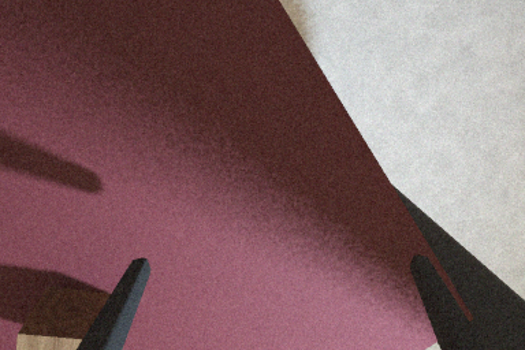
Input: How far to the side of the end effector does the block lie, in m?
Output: left 0.094
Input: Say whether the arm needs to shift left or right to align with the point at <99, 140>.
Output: left
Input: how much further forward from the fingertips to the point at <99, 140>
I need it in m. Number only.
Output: 0.035
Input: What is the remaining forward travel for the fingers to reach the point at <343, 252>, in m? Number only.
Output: 0.042
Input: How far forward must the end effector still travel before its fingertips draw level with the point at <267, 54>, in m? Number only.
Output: 0.052
